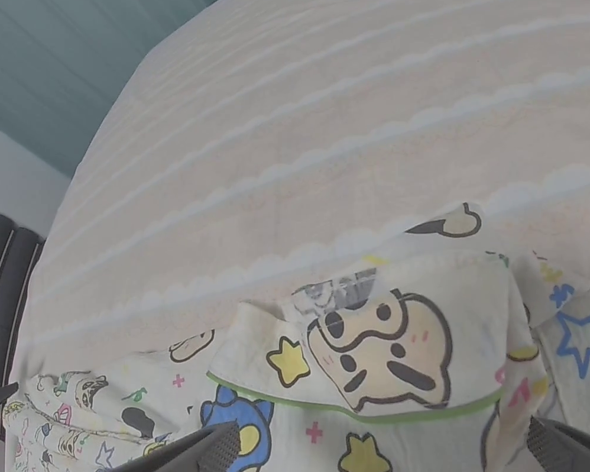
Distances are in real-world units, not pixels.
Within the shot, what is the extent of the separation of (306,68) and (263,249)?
0.662 feet

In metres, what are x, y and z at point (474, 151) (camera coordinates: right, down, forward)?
(0.095, -0.049, 0.147)

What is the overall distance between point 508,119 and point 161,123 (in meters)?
0.461

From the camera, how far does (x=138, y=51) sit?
1399 mm

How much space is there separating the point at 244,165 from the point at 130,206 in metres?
0.195

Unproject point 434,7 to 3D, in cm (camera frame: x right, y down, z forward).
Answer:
(12.1, -23.0, 24.6)

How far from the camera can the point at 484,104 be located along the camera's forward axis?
0.523 feet

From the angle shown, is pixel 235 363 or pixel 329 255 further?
pixel 329 255

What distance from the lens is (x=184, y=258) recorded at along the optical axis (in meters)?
0.245

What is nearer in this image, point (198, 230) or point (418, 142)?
point (418, 142)

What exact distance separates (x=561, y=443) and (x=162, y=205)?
13.51 inches

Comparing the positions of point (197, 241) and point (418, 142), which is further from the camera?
point (197, 241)

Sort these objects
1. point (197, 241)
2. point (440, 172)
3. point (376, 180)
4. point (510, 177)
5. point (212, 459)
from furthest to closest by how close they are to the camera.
point (197, 241), point (376, 180), point (440, 172), point (510, 177), point (212, 459)

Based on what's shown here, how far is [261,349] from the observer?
0.142 meters

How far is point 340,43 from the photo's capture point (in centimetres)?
29.0

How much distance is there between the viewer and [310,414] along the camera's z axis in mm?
117

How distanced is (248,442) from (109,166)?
0.558m

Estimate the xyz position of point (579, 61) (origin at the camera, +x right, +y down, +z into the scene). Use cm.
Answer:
(17.8, -12.7, 13.5)

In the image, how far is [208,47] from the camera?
56.9cm

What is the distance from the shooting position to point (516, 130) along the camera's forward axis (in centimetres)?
13.9

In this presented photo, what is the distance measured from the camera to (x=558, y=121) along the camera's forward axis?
126mm

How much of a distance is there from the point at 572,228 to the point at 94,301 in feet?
1.368

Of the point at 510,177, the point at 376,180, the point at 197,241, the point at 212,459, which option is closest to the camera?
the point at 212,459
